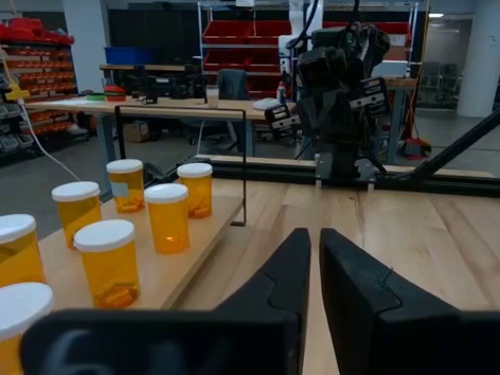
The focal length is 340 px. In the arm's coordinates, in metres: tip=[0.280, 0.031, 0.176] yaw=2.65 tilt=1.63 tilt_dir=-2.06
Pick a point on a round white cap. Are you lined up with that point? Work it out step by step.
Round white cap: pixel (106, 235)
Where the gripper would land if it went straight down: below the picture
Offset right in the picture: about -0.155 m
Offset up in the picture: about 0.150 m
Picture right, in the arm's axes = (cos(yaw), sin(yaw)) = (cos(2.65), sin(2.65)) = (-0.882, 0.472)
Picture up, in the arm's axes = (-sin(yaw), cos(yaw)) = (-0.472, -0.882)
Move = offset right * picture right + offset up * picture up = -0.155 * (-0.882, 0.472) + 0.150 * (-0.472, -0.882) = (0.066, -0.205) m
Target = tip + move = (0.280, 0.031) + (0.066, -0.205) = (0.346, -0.174) m
Length of the move = sqrt(0.066^2 + (-0.205)^2) = 0.215 m
Lined up (within 0.02 m)? 0.215 >= 0.02, so no
